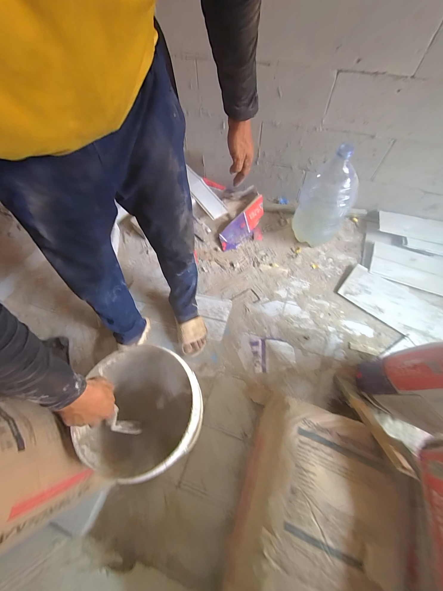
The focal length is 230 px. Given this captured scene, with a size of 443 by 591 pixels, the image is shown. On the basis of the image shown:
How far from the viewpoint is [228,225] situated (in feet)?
4.29

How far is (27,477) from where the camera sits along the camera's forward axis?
0.46 m

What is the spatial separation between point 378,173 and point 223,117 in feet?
2.77

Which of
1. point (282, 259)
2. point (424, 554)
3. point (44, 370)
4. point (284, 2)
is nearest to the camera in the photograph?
point (44, 370)

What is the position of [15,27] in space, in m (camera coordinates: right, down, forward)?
(-0.136, -0.176, 0.153)

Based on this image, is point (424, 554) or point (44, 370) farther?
point (424, 554)

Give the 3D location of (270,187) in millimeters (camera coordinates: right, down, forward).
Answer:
(292, -650, 1392)

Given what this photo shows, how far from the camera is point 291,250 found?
127.0 centimetres

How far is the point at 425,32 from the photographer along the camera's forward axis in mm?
731

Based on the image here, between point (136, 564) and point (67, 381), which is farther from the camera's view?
point (136, 564)

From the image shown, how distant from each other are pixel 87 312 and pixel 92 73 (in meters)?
1.11

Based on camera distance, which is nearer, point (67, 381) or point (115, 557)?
point (67, 381)

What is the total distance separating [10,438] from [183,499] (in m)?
0.59

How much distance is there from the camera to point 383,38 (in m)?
0.78

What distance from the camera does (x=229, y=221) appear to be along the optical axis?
1309 millimetres

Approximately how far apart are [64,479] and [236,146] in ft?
2.79

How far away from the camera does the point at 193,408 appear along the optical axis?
0.58 m

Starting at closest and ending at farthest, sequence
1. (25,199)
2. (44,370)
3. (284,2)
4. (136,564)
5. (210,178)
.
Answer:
(44,370) < (25,199) < (136,564) < (284,2) < (210,178)

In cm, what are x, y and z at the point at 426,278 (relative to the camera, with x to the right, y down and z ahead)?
(104.7, -8.4, 118.5)

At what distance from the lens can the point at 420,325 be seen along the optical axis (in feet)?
3.54

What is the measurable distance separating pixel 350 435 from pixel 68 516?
896mm

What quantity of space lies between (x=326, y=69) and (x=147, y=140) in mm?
916

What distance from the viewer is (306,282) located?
3.868ft
